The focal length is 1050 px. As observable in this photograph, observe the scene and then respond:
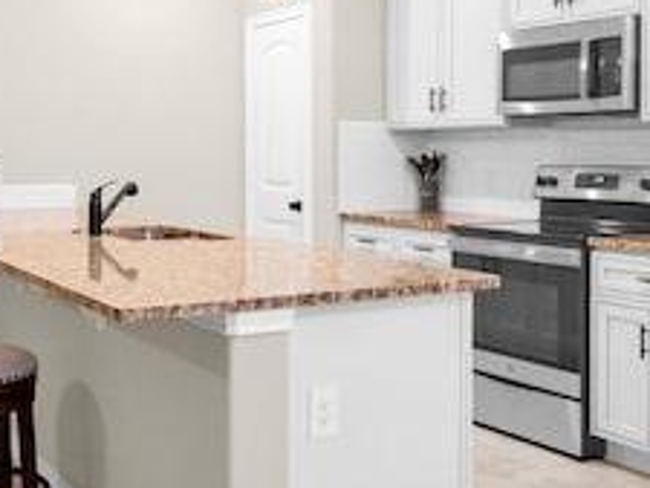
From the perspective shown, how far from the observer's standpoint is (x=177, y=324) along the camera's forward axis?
2565mm

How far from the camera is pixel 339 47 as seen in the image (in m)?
5.51

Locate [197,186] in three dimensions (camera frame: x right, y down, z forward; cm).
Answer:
(-77, -35, 619)

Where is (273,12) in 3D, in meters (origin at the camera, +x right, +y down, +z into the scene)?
(-0.31, -1.34, 5.99)

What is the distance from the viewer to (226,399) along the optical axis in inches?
92.6

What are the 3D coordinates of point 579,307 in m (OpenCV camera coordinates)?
(0.97, 0.24, 4.16)

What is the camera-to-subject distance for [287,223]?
19.5 feet

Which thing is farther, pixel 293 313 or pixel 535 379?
pixel 535 379

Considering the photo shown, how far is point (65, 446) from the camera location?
3451mm

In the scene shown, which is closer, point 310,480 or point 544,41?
point 310,480

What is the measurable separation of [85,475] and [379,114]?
9.88 feet

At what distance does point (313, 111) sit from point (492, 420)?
1948mm

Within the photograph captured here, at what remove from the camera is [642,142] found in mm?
4617

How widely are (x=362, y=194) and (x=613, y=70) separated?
1699 millimetres

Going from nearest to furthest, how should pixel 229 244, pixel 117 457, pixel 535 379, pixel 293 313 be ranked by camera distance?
pixel 293 313 < pixel 117 457 < pixel 229 244 < pixel 535 379

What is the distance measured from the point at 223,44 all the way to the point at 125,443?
3.75 metres

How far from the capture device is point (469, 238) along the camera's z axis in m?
4.62

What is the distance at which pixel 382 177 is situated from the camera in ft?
18.7

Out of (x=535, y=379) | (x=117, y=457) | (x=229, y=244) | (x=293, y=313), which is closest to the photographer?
(x=293, y=313)

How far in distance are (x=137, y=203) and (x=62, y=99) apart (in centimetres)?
75

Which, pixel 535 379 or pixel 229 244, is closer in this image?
pixel 229 244

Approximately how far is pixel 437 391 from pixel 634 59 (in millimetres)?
2091

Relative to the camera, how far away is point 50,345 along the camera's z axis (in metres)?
3.48
